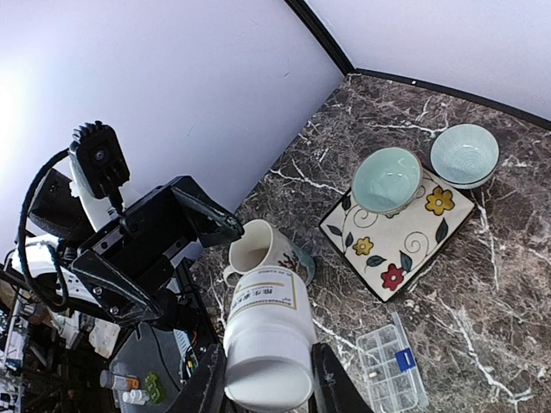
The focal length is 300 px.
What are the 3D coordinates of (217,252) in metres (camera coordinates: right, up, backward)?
(-0.147, -0.118, -0.740)

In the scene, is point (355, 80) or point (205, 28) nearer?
point (205, 28)

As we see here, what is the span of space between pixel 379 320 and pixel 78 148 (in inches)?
17.10

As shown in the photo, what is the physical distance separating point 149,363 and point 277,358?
2.706ft

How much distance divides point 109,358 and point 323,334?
0.856m

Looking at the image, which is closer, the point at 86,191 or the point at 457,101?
the point at 86,191

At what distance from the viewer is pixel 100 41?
48.0 cm

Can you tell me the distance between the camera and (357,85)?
692 mm

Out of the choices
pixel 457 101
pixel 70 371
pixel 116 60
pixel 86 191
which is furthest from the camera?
pixel 70 371

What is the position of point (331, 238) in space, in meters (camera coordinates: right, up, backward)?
(0.100, -0.057, -0.519)

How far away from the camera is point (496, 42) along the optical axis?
328 mm

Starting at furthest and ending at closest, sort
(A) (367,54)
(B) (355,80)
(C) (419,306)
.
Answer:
(B) (355,80), (A) (367,54), (C) (419,306)

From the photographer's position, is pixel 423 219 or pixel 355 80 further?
pixel 355 80

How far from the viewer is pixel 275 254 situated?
440 mm

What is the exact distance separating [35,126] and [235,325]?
677mm

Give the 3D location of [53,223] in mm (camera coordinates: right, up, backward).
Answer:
(-216, -16, -232)

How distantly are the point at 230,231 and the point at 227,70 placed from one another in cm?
55.8

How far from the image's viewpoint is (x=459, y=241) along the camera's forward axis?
38.2 cm

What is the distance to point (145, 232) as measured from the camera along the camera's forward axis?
23.1 cm

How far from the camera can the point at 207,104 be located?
66.0 cm

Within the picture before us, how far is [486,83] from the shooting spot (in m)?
0.421

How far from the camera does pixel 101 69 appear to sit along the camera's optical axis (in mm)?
510

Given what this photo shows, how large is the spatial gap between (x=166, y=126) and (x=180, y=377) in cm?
59.7
